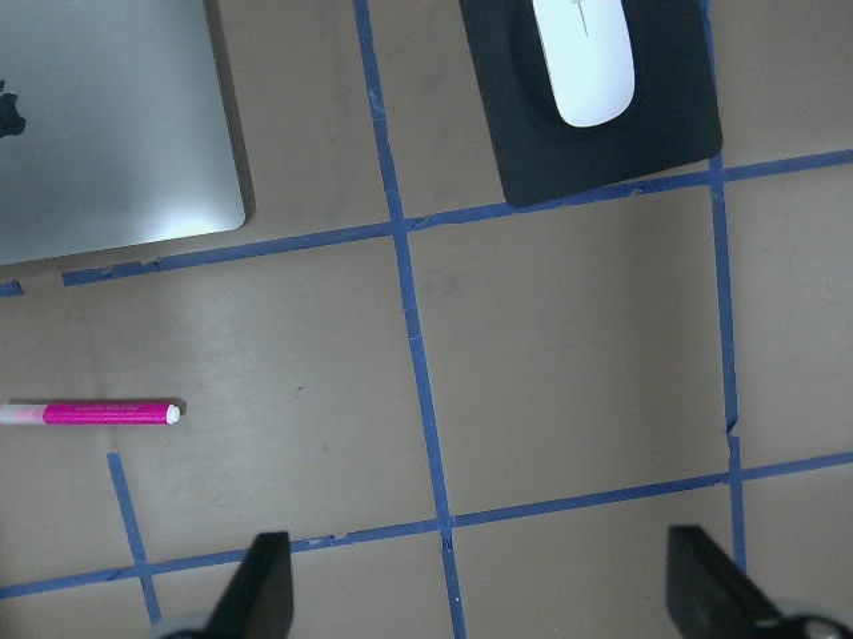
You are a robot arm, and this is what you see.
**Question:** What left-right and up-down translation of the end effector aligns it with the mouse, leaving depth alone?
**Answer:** 0.093 m right, 0.220 m up

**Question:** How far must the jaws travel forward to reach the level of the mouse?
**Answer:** 0.288 m

